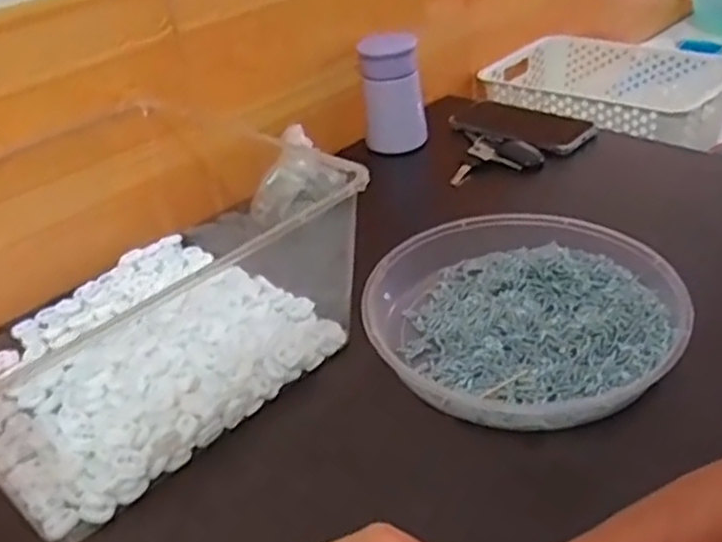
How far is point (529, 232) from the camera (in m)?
0.525
